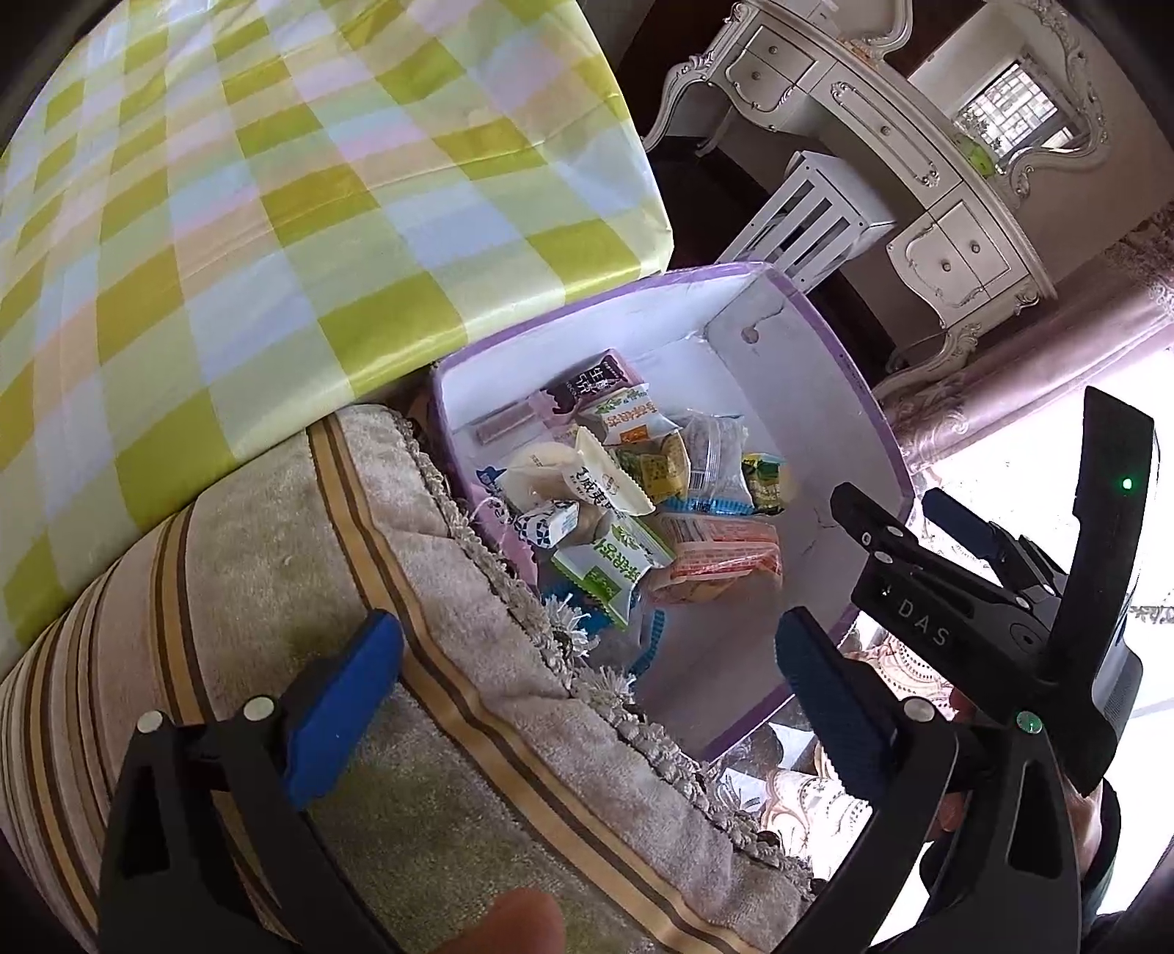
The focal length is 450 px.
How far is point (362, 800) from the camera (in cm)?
7.3
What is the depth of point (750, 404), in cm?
42.1
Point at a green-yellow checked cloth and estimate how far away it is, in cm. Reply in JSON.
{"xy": [258, 210], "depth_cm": 15.8}
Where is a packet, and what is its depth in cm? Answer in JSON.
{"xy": [719, 551], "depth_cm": 28.7}
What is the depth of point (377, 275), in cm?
17.3
